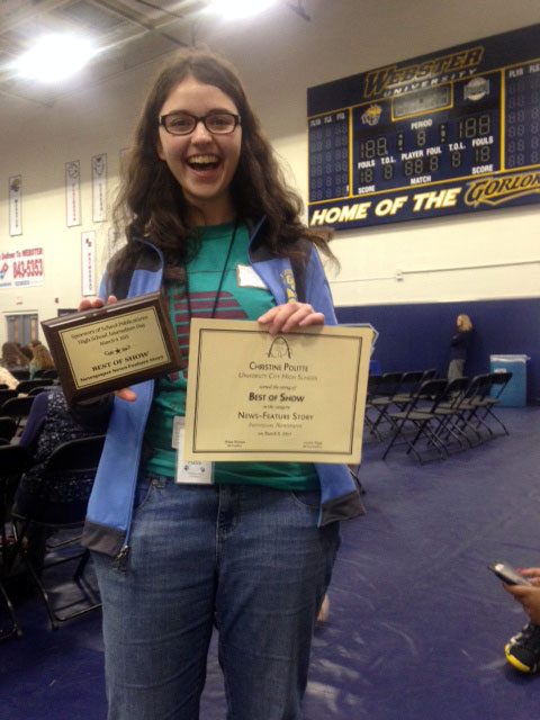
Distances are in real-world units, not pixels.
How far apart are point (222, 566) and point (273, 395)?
30 cm

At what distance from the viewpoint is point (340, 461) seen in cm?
99

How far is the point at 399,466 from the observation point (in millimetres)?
5742

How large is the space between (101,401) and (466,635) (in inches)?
87.4

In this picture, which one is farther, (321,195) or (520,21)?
(321,195)

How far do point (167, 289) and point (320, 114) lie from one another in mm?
11041

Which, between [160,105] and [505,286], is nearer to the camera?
[160,105]

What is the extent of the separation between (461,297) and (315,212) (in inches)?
126

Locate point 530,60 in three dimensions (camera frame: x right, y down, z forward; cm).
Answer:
(397, -457, 908)

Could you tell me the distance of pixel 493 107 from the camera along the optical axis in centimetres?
938

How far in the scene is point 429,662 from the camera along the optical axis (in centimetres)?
237

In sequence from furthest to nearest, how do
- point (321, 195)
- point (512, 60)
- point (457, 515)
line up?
point (321, 195)
point (512, 60)
point (457, 515)

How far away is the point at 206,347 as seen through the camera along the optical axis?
98 centimetres

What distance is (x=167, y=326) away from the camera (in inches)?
39.6

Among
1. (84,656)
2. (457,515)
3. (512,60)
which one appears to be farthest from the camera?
(512,60)

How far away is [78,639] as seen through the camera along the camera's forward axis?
8.47 feet

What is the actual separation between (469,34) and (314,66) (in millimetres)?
2925

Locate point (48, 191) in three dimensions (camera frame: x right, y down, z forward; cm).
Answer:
(-586, -446, 1577)

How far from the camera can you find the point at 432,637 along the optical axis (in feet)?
8.36

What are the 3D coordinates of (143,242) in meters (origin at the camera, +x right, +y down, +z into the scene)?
(-0.24, -0.22, 1.11)

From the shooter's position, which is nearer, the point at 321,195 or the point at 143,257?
the point at 143,257

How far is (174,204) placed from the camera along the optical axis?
45.9 inches

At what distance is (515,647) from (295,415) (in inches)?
76.1
